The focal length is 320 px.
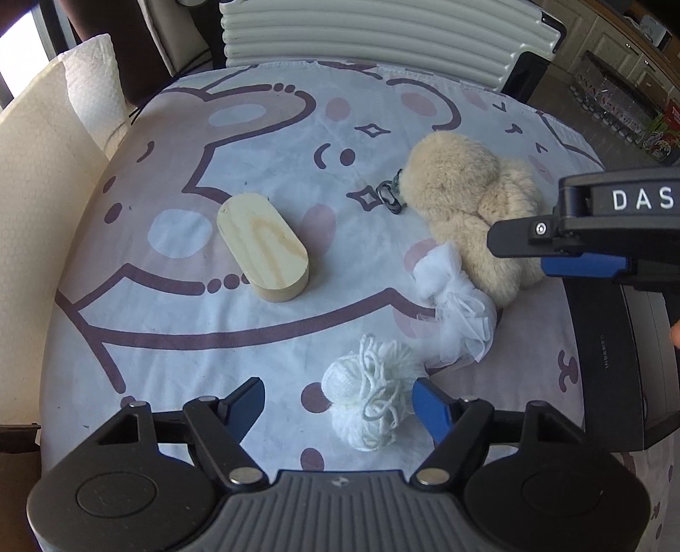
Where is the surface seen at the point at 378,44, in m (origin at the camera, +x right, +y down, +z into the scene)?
(0.052, -0.363, 0.316)

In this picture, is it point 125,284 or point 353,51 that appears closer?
point 125,284

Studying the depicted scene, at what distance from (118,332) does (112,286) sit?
44 mm

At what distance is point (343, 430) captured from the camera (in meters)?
0.173

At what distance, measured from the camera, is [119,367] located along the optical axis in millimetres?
202

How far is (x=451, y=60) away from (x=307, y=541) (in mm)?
520

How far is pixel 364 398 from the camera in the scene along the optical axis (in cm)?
16.1

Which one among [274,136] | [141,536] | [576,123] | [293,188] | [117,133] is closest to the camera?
[141,536]

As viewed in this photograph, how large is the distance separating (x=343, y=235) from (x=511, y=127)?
0.322 meters

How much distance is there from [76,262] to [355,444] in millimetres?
305

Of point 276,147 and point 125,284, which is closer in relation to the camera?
point 125,284

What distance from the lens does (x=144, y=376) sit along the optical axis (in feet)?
0.661

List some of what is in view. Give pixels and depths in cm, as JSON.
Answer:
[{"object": "plush toy", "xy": [470, 212], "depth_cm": 21.3}]

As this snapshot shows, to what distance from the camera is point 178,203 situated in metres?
0.251

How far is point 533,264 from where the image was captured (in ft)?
0.731

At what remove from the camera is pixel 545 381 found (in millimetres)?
222

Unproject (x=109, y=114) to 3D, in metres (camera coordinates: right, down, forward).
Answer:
(-0.299, -0.257, 0.270)

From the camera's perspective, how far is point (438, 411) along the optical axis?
0.106 metres
